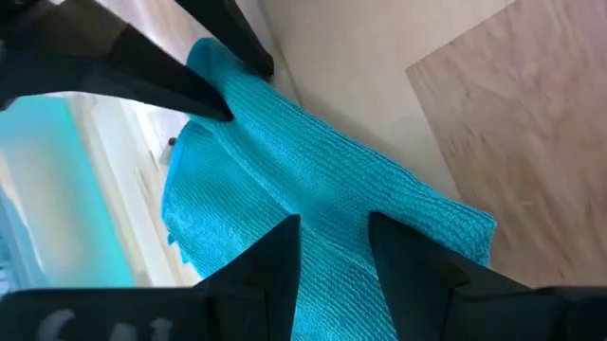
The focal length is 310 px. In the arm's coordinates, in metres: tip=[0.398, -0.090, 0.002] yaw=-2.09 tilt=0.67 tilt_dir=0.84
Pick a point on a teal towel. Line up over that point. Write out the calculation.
Teal towel: pixel (266, 166)
Going straight down, the gripper lands at: (334, 227)
Gap right in the image ≈ -0.029 m
Gap up in the image ≈ 0.019 m
Image right, in the arm's axes = (cos(yaw), sin(yaw)) = (cos(-2.09), sin(-2.09)) = (-0.496, -0.868)
Image up, in the arm's axes = (-sin(yaw), cos(yaw)) = (0.868, -0.496)
Move = gap right * image right + gap up * image up = -0.029 * (-0.496, -0.868) + 0.019 * (0.868, -0.496) = (0.031, 0.016) m
Goal = tip + move = (0.398, -0.090) + (0.031, 0.016) = (0.429, -0.074) m
Length of the move = sqrt(0.031^2 + 0.016^2) = 0.035 m
Lined up already (within 0.02 m)? 0.035 >= 0.02, so no
